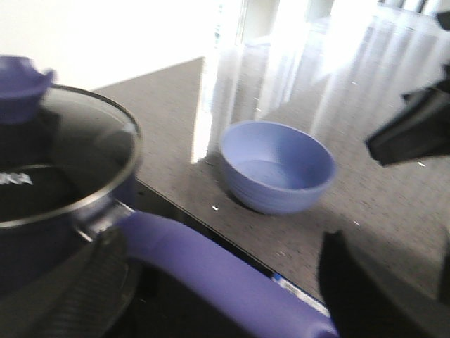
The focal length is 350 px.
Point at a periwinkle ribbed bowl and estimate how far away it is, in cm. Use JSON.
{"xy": [277, 169], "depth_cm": 49.7}
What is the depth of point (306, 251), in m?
0.402
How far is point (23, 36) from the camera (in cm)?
47.3
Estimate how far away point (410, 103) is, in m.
0.328
